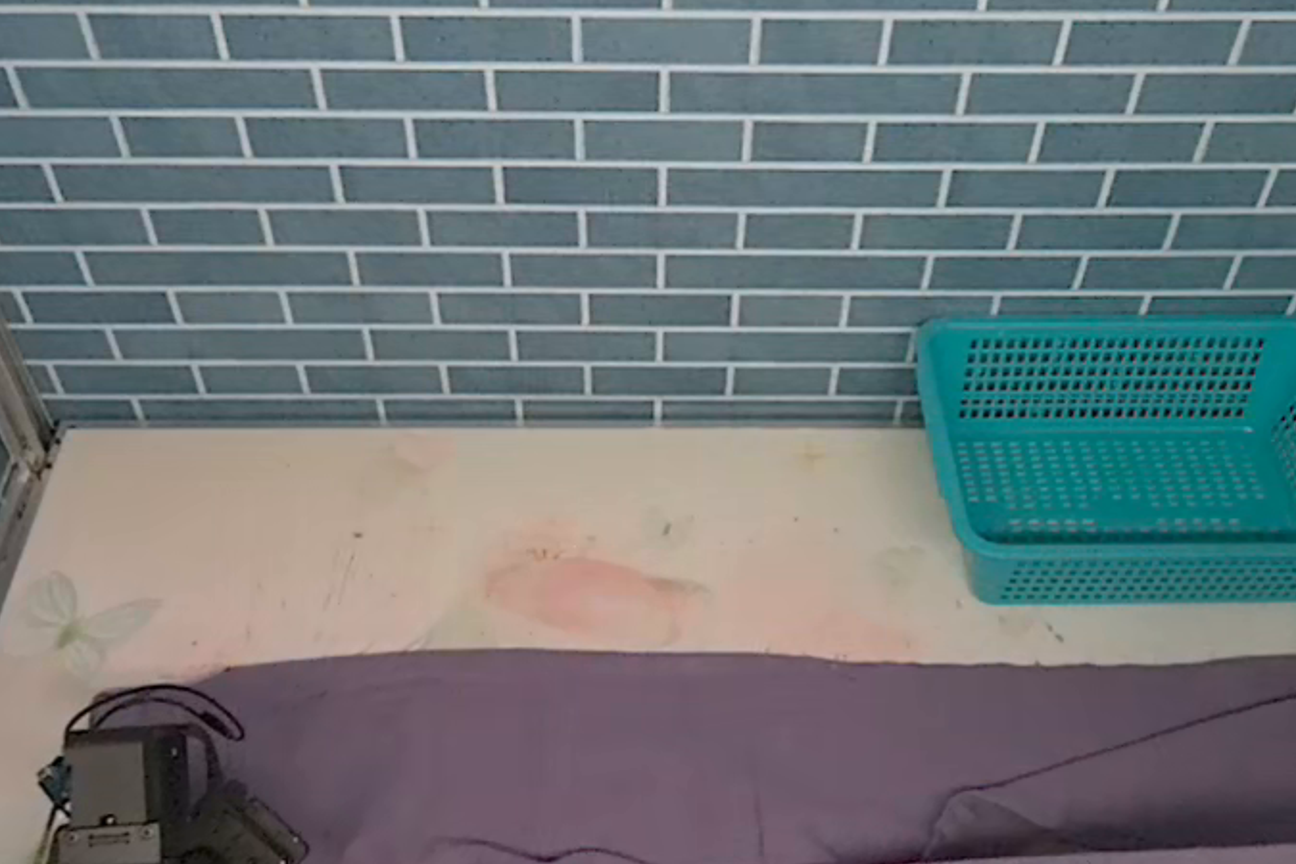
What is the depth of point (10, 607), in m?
1.11
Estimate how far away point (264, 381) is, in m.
1.23
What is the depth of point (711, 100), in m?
1.02
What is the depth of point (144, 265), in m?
1.14
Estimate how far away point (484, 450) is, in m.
1.23
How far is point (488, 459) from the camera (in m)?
1.22
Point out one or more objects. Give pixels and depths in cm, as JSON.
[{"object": "teal plastic basket", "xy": [1224, 461], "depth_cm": 121.8}]
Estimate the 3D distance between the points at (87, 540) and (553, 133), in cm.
50.8
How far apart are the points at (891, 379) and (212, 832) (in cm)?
69.1
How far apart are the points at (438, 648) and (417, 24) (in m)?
0.45
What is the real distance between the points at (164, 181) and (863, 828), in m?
0.71
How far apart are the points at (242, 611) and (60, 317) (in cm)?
30.3
